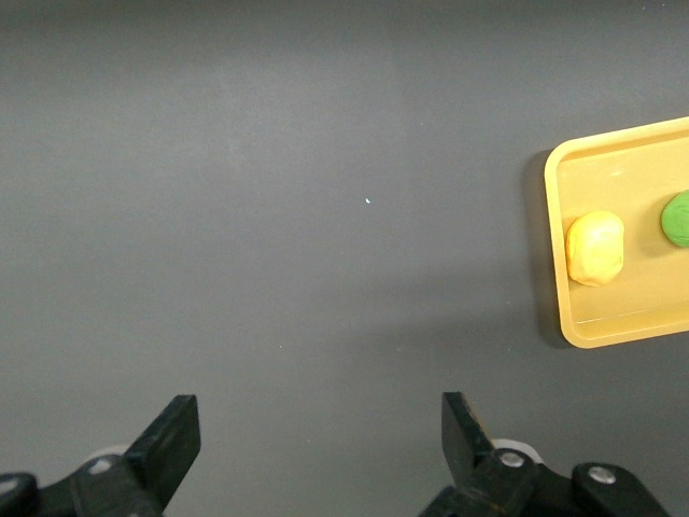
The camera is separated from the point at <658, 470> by 23.1 in.
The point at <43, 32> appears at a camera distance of 19.4 in.
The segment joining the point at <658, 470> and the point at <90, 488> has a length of 29.2 in.
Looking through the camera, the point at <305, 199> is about 20.7 in away.
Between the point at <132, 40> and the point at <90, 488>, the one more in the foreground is the point at <90, 488>.
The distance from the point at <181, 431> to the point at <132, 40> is 20.5 in.
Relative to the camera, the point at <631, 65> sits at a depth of 19.6 in.
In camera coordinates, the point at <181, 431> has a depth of 5.4 in.
